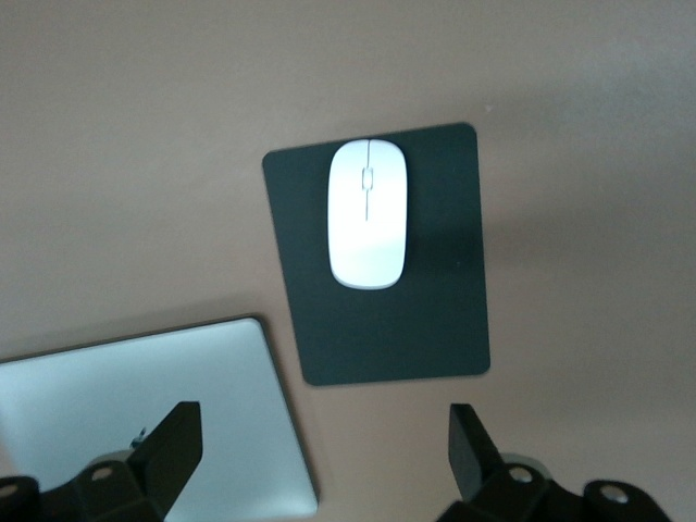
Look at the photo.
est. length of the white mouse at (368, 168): 11.4 centimeters.
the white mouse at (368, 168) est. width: 5.8 centimeters.
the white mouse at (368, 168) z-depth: 30.8 centimeters.
